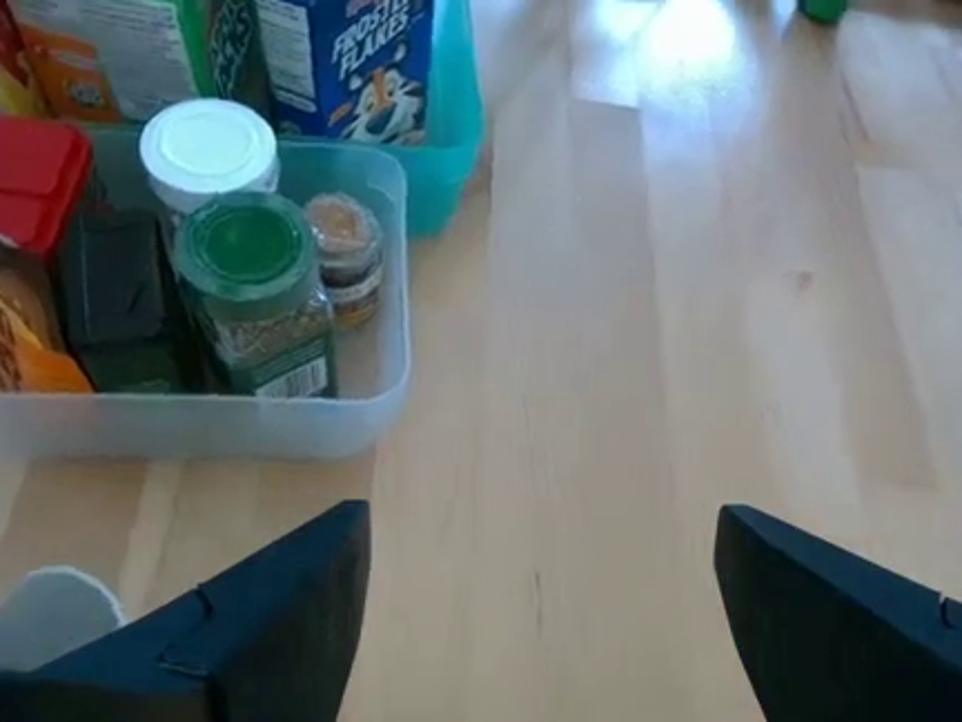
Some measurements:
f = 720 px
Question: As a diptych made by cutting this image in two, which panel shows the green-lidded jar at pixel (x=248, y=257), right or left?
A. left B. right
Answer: A. left

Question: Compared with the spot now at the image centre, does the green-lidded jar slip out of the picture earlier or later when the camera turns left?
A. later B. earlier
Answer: A. later

